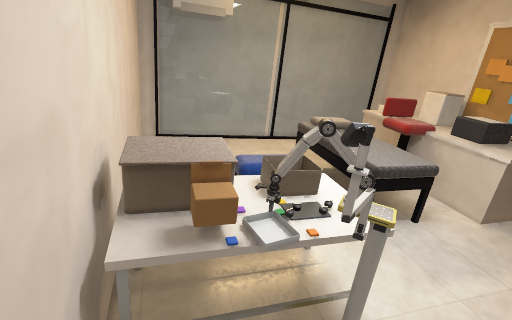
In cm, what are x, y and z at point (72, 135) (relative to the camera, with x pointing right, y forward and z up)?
(-74.6, 114.8, 10.0)

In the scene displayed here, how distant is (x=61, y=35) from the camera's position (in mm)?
1034

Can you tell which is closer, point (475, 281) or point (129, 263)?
point (129, 263)

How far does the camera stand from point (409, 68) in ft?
19.069

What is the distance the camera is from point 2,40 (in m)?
0.646

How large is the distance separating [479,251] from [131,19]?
480.8 centimetres

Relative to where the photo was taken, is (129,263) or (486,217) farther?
(486,217)

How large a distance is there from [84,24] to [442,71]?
5.739 meters

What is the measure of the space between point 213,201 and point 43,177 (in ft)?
2.284

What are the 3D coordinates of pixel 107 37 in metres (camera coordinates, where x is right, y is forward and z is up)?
(-1.018, 1.936, 0.839)

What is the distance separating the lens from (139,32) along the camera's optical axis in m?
4.608

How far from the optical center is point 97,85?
1.613m

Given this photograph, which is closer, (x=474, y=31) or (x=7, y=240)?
(x=7, y=240)

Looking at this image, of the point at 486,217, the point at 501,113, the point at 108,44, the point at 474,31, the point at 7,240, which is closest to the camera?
the point at 7,240

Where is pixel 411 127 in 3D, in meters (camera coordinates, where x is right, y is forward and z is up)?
(2.220, 4.033, 0.464)

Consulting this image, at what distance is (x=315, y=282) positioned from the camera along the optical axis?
7.476 feet

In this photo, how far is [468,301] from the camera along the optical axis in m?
2.267

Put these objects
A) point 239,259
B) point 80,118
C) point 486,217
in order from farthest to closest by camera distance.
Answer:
point 486,217, point 239,259, point 80,118

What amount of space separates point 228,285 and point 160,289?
1.622 feet

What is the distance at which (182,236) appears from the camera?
1.457 metres

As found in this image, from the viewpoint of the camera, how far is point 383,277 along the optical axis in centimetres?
241.8

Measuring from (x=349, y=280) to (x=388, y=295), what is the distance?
302 mm

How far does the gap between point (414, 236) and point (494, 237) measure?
1.020 m
